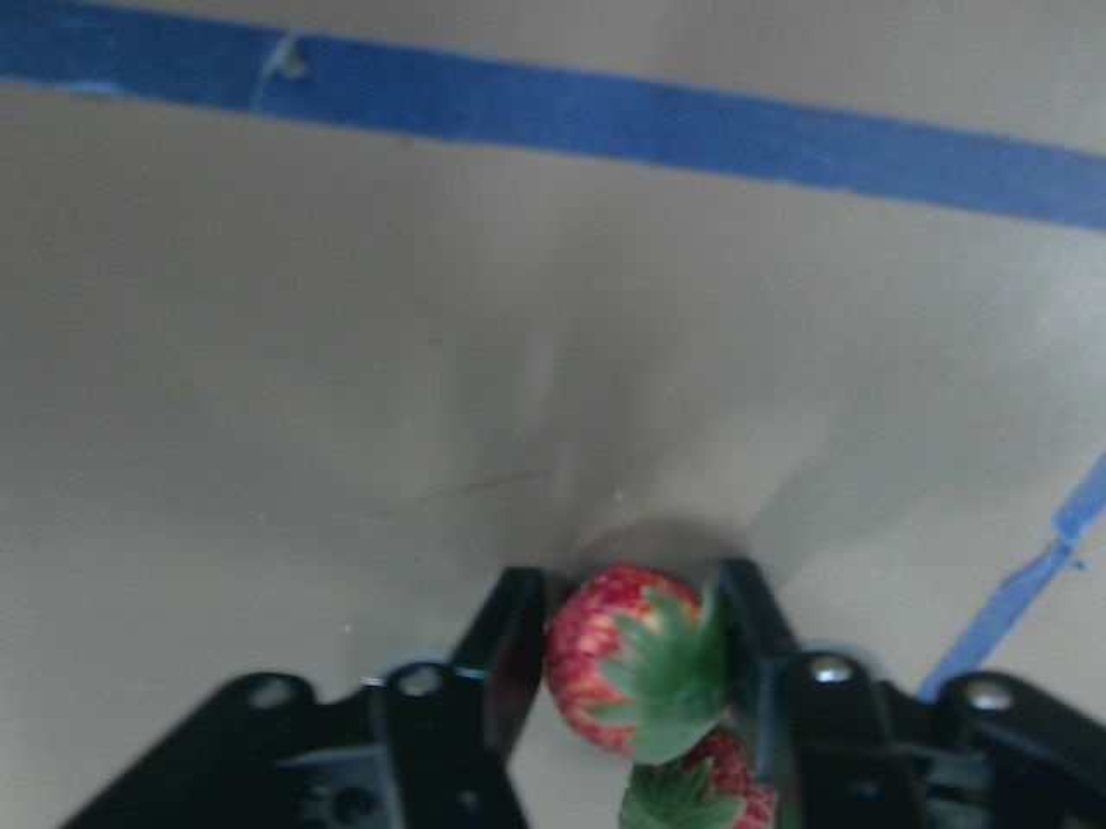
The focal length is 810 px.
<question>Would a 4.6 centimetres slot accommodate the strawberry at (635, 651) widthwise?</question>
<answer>Yes.</answer>
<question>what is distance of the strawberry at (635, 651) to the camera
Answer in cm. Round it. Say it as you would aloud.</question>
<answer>Thirteen centimetres.</answer>
